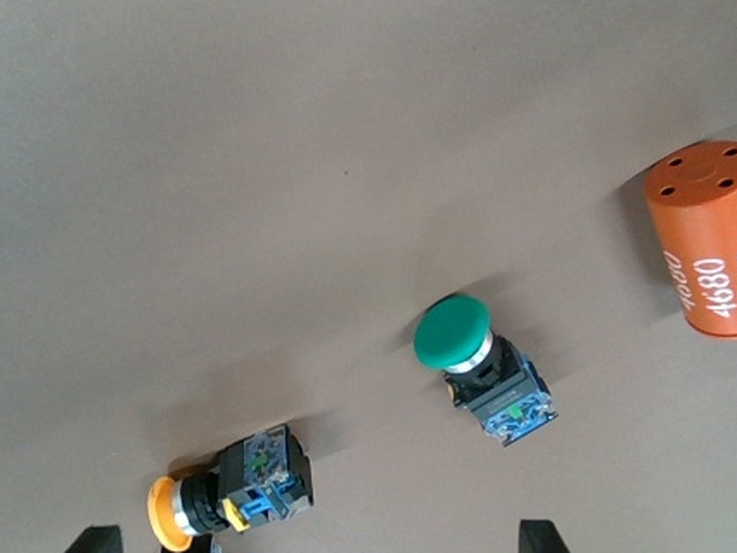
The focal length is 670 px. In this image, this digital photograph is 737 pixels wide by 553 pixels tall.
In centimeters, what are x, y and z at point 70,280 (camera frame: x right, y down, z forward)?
(-12.8, 0.2, 28.5)

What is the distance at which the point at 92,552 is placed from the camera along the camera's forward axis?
0.440 ft

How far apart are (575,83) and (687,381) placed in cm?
19.0

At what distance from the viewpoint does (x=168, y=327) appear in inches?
11.97

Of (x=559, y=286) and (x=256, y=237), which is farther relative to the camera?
(x=559, y=286)

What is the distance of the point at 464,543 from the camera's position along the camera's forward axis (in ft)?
1.359

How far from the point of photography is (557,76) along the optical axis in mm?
268

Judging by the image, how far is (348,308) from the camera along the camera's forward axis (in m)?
0.313

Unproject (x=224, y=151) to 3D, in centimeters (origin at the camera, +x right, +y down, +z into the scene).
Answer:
(-5.7, -4.9, 26.5)

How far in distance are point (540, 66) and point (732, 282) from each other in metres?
0.122

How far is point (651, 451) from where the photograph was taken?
394mm

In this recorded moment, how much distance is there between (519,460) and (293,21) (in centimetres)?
26.8

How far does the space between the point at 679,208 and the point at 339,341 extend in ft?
0.523

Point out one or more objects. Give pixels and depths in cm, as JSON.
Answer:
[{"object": "green button", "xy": [481, 362], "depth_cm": 30.2}, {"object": "yellow-orange button", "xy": [227, 491], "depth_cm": 32.3}]

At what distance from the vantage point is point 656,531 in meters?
0.435

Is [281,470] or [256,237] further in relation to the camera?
[281,470]

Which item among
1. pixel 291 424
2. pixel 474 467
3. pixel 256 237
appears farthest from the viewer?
pixel 474 467

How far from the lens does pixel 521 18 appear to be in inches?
10.01
